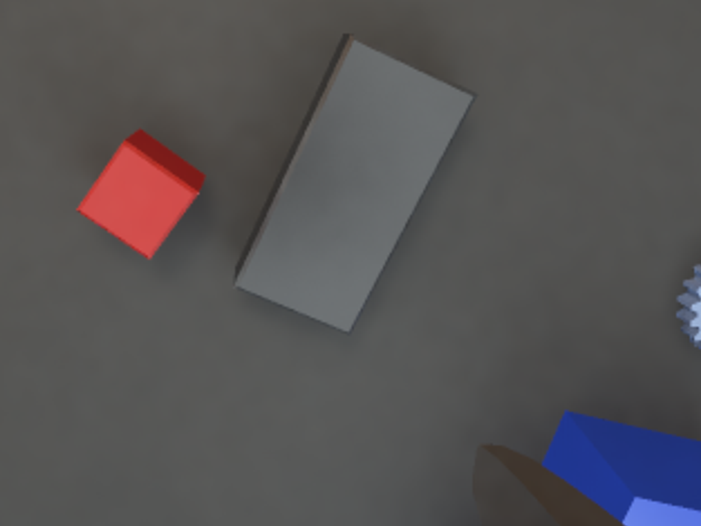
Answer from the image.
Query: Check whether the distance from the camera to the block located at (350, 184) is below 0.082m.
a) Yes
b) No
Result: b
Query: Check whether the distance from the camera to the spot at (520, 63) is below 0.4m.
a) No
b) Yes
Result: b
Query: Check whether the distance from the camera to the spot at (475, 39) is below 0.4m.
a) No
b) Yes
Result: b
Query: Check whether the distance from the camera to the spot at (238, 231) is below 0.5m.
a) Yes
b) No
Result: a
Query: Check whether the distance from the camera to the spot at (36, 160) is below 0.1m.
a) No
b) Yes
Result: a
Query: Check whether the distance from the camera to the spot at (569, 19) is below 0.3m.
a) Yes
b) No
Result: a
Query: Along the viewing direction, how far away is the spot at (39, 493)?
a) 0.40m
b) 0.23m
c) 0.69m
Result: b
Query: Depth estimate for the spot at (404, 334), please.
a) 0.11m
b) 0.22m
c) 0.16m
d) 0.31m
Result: b
